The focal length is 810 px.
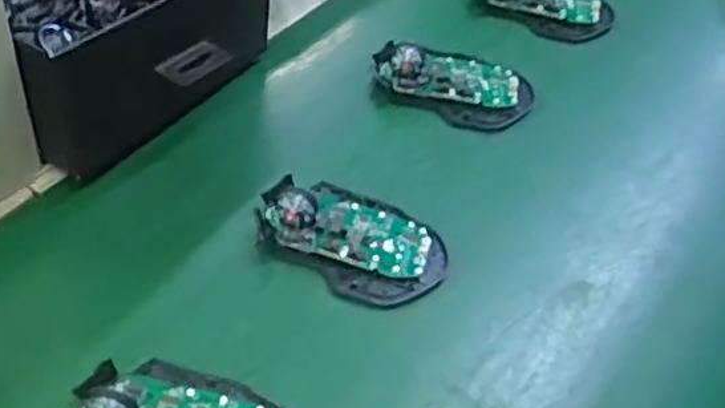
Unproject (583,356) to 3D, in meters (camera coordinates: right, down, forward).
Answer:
(0.125, 0.088, 0.474)

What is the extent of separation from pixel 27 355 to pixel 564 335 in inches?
11.91

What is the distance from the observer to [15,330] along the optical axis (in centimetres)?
43.2

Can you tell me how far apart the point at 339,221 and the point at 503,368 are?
0.425 feet

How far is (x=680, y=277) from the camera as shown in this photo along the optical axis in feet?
1.731

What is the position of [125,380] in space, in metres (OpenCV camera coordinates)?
(-0.121, 0.090, 0.407)

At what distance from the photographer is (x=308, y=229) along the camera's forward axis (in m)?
0.490

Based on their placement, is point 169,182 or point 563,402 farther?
point 169,182

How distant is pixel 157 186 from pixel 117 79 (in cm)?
7.2

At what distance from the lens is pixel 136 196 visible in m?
0.502

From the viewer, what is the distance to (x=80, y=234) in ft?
1.574

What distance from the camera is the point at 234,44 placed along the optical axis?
0.572 meters

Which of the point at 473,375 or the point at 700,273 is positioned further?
the point at 700,273

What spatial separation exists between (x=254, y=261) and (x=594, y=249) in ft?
0.730

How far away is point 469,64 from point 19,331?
0.377m

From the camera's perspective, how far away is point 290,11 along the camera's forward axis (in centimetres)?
66.4

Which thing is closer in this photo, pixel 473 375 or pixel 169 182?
pixel 473 375

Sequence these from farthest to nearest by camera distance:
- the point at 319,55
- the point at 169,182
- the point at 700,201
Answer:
the point at 319,55 → the point at 700,201 → the point at 169,182

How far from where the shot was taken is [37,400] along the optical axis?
408 mm

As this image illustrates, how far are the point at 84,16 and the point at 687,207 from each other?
448 mm

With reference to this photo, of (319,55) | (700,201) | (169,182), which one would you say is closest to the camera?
(169,182)

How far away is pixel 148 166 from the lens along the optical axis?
0.516 meters

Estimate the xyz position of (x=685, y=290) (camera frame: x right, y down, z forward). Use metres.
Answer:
(0.201, 0.054, 0.523)
